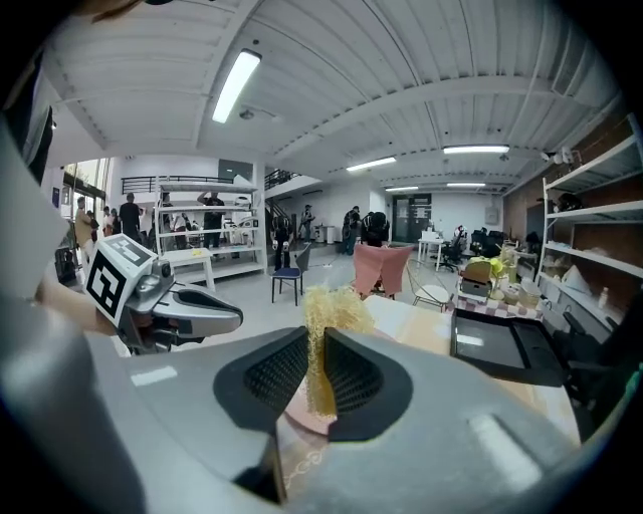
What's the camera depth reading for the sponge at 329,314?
about 0.11 m
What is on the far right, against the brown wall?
White shelves
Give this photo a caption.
A gripper holds a frilly yellow item in a large, busy workshop.
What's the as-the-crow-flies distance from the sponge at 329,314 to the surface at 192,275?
about 3.21 m
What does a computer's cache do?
It keeps frequently used data close at hand so it can be accessed faster.
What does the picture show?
A wide-angle view of a bright indoor space with shelves, chairs, tables and people in the background, seen from behind a gripper with black jaws.
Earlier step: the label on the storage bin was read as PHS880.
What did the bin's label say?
The bin's label said PHS880.
